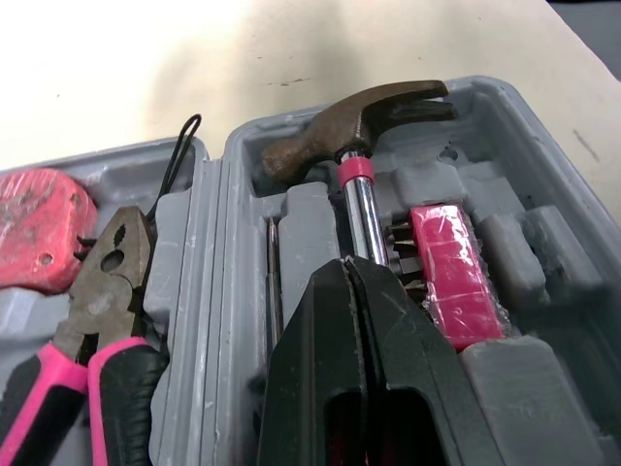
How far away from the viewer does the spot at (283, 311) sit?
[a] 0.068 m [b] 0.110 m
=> b
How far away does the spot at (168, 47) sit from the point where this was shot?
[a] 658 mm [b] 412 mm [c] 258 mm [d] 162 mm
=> c
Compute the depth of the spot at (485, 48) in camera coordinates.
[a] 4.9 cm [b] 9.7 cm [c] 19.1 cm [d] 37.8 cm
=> c
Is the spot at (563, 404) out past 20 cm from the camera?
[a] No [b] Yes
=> a
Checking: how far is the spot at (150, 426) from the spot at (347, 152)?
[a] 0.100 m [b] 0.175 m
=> a
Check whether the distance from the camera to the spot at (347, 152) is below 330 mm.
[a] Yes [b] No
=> a
